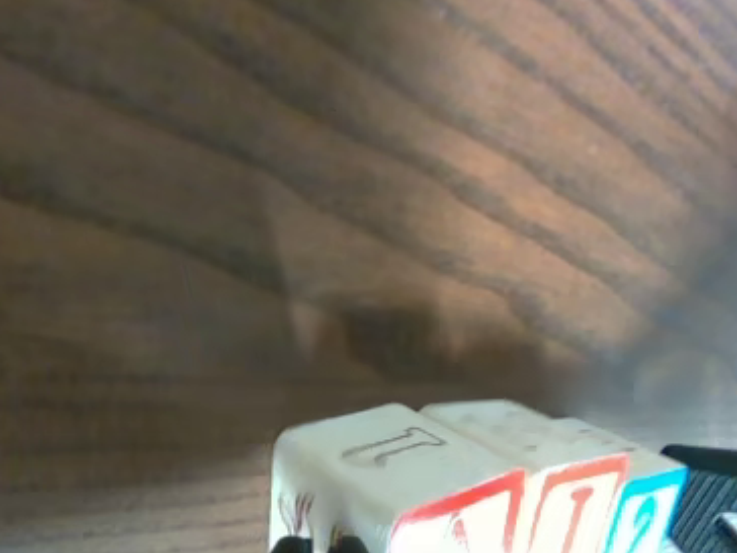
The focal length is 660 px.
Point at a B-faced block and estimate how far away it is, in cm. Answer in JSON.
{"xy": [383, 479], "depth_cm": 9.8}
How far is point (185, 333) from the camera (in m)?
0.096
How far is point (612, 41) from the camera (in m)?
0.137
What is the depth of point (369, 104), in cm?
10.4
